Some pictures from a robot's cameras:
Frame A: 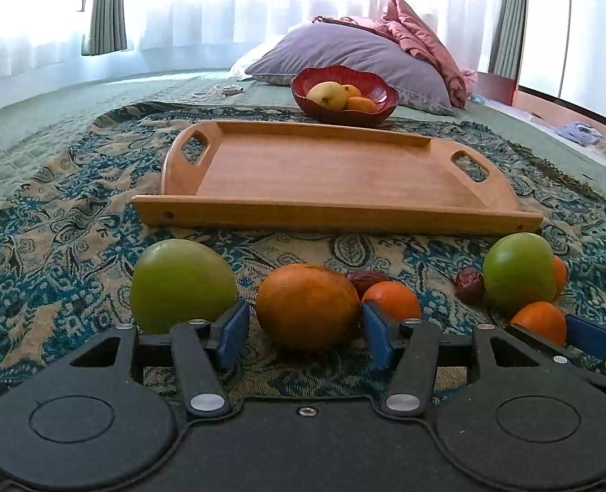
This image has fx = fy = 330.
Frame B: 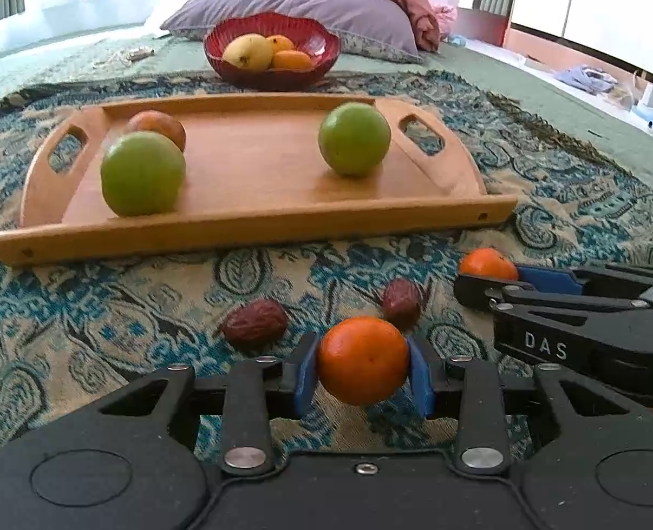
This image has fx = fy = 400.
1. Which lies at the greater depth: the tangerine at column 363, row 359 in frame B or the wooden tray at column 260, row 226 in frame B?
The wooden tray is the more distant one.
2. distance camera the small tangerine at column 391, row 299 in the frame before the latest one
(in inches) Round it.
Its depth is about 7 inches.
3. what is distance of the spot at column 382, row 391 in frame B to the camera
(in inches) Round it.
Roughly 5 inches from the viewpoint.
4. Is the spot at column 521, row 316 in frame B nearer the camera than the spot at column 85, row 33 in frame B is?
Yes
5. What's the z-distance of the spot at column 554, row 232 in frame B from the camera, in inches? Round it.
Its depth is about 11 inches.
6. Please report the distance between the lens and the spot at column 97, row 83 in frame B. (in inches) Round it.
About 20 inches.
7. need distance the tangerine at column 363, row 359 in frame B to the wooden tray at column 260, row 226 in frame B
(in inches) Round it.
About 5 inches apart.
